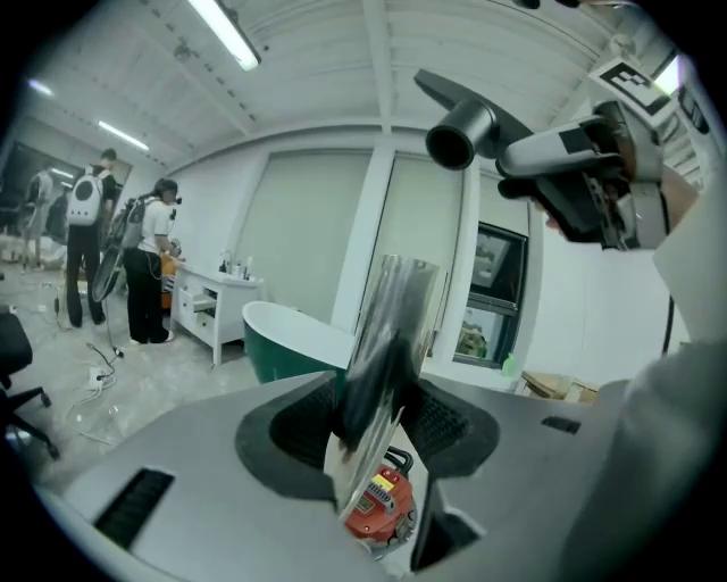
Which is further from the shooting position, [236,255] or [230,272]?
[236,255]

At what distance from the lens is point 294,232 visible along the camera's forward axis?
1.760 metres

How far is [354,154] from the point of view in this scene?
5.709ft

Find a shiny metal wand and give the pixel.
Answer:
(392, 335)

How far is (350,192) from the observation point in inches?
67.24

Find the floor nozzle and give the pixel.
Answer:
(468, 127)

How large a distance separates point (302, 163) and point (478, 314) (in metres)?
2.724

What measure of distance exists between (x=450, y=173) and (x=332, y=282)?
5.707ft

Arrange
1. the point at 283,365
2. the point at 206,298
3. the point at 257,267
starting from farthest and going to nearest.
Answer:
the point at 257,267 → the point at 206,298 → the point at 283,365

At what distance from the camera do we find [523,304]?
1.413 meters

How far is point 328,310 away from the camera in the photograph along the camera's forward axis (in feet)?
5.409

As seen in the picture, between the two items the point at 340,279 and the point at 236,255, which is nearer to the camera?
the point at 340,279

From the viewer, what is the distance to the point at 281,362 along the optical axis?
0.787m

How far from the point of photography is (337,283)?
1655mm

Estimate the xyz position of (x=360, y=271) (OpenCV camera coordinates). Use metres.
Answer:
(-0.045, -0.152, 1.500)

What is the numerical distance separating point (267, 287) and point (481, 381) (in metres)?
2.333

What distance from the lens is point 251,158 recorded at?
1810mm

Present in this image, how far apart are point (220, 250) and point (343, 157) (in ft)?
6.174

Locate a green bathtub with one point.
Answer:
[294,338]

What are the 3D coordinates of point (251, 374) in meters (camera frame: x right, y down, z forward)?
(-0.979, 0.741, 1.226)
